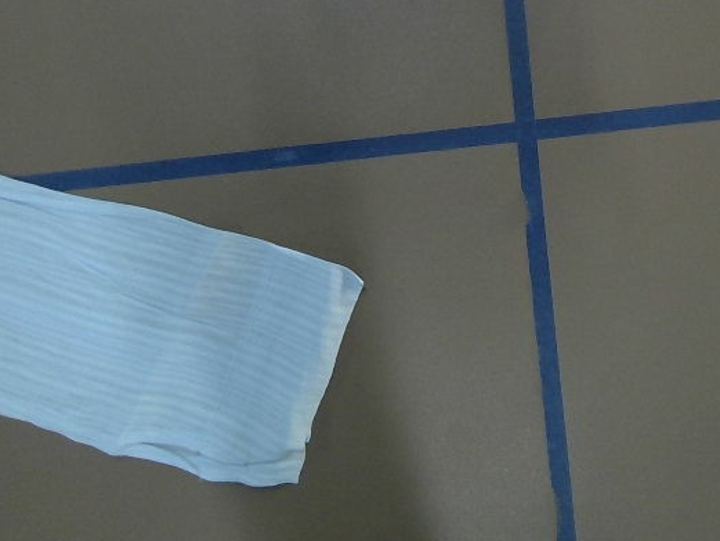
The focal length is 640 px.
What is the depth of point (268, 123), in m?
0.320
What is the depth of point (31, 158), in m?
0.322
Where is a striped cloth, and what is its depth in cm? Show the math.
Position in the image: (155, 335)
Edge pixels: (113, 454), (177, 219)
Size in pixels = √((177 - 113)² + (454 - 219)²) = 244 px
Physical size ≈ 12.4 cm
Depth = focal length × physical size / size in pixels = 640 × 12.4 / 244 = 32.5 cm
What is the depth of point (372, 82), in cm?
31.8
